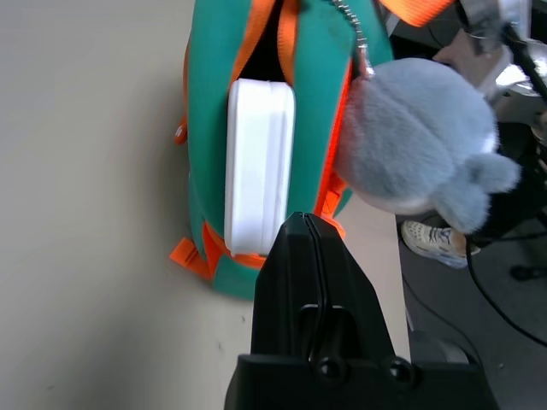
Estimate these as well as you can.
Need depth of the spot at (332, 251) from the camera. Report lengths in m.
0.098

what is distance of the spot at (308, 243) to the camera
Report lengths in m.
0.100

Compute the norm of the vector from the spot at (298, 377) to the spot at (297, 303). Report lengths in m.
0.022

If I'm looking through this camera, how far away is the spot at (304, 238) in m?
0.102

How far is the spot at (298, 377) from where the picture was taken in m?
0.059

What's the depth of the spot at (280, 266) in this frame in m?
0.093

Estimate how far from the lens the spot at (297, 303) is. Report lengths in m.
0.080

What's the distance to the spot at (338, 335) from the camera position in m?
0.081

